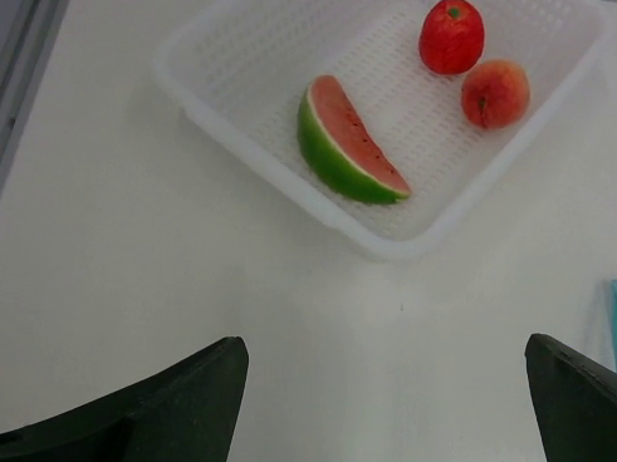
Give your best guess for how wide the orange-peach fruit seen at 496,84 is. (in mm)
62 mm
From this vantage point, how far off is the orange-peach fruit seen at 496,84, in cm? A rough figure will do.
44 cm
